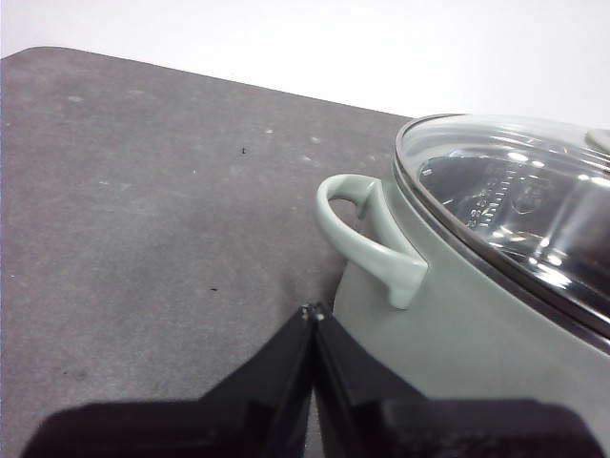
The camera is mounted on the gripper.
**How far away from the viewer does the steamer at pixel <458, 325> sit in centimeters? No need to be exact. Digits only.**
17

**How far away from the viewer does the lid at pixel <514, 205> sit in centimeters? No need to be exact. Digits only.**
32

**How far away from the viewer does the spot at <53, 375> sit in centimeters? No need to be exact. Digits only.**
23

